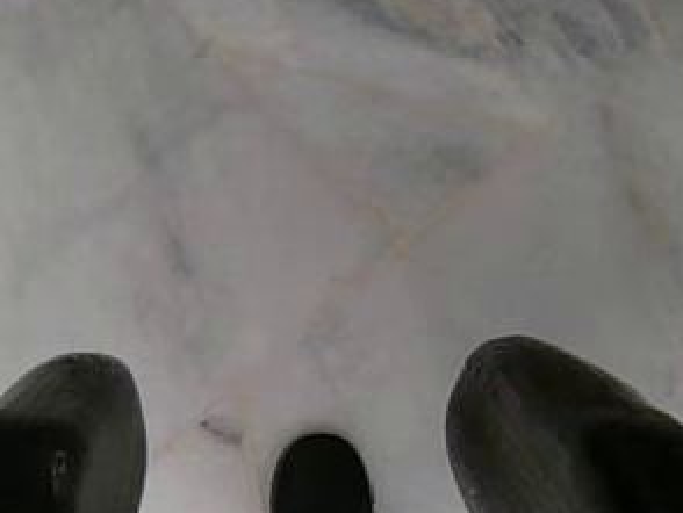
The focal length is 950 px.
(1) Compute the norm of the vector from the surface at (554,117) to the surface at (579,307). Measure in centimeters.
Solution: 14.2
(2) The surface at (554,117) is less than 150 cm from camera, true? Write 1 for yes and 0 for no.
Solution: 1
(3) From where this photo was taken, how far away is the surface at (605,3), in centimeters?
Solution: 74.6
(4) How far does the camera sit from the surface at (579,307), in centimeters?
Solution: 70.7
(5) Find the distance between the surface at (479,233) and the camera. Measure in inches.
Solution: 27.8
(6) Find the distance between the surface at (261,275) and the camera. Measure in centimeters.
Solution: 68.5
